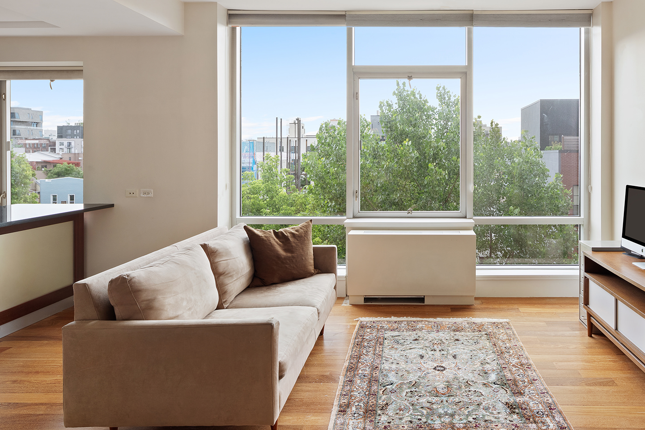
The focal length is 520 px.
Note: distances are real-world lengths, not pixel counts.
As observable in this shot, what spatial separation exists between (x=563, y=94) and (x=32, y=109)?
16.6ft

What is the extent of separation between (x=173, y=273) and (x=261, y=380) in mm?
694

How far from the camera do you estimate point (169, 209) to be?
460cm

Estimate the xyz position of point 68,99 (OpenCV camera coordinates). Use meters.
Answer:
(-2.42, -1.10, 4.86)

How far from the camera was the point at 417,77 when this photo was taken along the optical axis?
4823 millimetres

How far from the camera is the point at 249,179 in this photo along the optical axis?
500 centimetres

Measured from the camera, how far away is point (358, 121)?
16.1 feet

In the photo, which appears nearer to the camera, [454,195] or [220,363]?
[220,363]

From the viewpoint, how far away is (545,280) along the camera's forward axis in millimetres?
4814

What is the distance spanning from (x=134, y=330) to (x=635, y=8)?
4.21 m

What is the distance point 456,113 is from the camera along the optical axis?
15.9 feet

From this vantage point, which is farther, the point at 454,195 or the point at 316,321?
the point at 454,195

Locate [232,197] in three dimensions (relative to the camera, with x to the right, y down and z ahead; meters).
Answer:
(-0.85, -0.18, 4.93)

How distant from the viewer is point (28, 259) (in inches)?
158

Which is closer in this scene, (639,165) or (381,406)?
(381,406)

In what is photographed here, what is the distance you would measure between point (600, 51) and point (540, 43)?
0.53 metres

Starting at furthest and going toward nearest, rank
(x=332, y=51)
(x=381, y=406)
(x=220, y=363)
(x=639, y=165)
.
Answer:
(x=332, y=51) → (x=639, y=165) → (x=381, y=406) → (x=220, y=363)

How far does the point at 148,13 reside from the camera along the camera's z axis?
3836 millimetres

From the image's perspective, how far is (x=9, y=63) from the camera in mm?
4598

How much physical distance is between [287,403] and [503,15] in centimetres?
387

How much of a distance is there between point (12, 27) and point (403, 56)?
3.42 meters

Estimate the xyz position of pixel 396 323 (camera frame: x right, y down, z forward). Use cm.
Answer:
(57, 83, 407)

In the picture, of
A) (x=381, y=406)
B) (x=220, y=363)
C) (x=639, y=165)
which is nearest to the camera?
(x=220, y=363)
